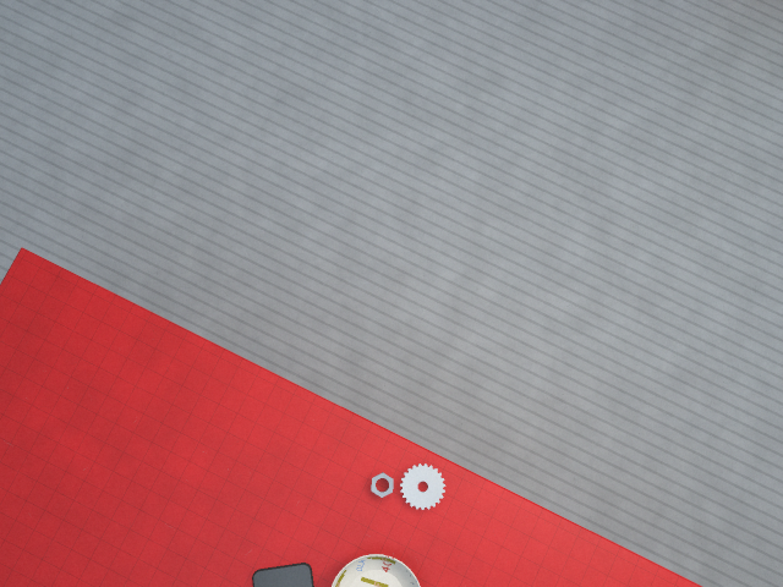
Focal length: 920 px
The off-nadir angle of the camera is 9°.
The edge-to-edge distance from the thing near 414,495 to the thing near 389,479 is 0.8 cm.
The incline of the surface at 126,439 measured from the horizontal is 0°.
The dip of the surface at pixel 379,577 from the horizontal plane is 0°.
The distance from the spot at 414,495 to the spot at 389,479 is 3.5 cm.
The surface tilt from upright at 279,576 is 90°.
